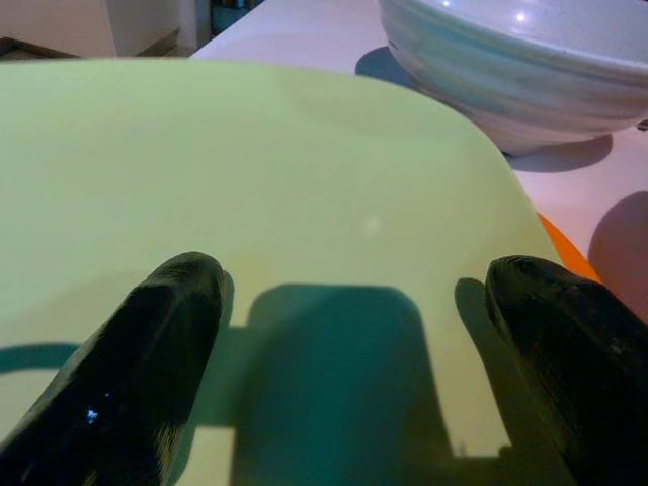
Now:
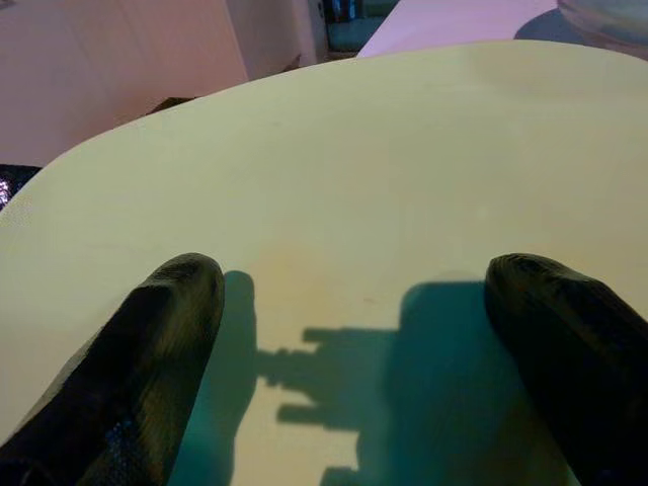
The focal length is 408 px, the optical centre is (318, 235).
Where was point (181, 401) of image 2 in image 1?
on the gripper
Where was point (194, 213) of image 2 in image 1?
out of view
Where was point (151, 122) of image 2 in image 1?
out of view
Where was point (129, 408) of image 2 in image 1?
on the gripper
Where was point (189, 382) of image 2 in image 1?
on the gripper
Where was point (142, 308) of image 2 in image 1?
on the gripper
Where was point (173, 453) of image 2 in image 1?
on the gripper
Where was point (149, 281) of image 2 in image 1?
on the gripper
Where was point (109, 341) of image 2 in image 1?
on the gripper
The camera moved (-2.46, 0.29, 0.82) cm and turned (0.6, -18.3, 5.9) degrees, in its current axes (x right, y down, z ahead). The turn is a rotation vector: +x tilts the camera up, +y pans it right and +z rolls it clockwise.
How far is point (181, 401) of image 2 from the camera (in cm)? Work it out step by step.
Same point in image 1: it moves with the camera, so can't triangulate
Depth by eye ≈ 7.5 cm
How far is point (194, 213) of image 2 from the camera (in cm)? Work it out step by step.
Same point in image 1: out of view, so can't triangulate
Depth by eye ≈ 13.6 cm
